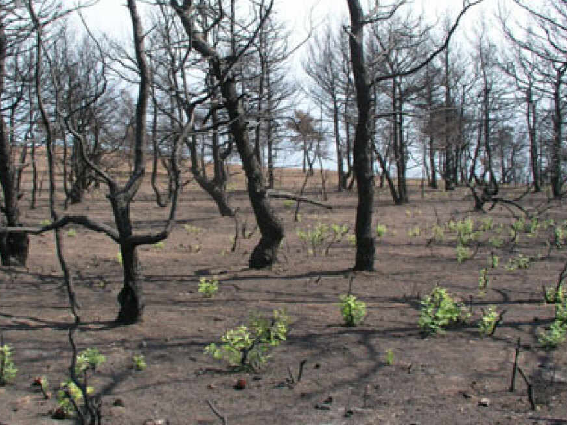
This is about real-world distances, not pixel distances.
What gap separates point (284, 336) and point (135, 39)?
109 inches

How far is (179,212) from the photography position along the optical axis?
18.9m

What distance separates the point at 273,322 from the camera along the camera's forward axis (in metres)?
4.51

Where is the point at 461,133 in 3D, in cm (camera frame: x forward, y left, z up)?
(2325, -695, 309)

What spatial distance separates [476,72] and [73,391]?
28637mm

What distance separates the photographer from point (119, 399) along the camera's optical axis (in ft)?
11.6

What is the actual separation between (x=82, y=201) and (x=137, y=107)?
17.5 metres

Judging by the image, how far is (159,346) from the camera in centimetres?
462

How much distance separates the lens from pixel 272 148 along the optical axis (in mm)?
27329

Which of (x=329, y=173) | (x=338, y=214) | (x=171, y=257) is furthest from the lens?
(x=329, y=173)

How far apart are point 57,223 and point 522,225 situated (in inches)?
393

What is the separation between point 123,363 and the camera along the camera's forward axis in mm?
4219

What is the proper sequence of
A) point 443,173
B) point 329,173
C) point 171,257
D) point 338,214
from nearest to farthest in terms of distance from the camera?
point 171,257
point 338,214
point 443,173
point 329,173

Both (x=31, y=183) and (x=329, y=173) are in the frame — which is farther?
(x=329, y=173)

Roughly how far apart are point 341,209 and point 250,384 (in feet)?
51.0

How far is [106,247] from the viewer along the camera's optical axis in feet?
35.8

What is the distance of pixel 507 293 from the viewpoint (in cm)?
657

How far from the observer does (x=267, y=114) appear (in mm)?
9111

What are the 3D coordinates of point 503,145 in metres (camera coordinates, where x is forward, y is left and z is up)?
(32.22, -11.90, 3.63)

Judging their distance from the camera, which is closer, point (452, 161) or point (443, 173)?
point (443, 173)

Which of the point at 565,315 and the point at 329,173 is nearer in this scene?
the point at 565,315

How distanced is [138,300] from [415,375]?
2489mm

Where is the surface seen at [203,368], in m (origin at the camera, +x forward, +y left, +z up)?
(4.17, 0.58, -1.13)
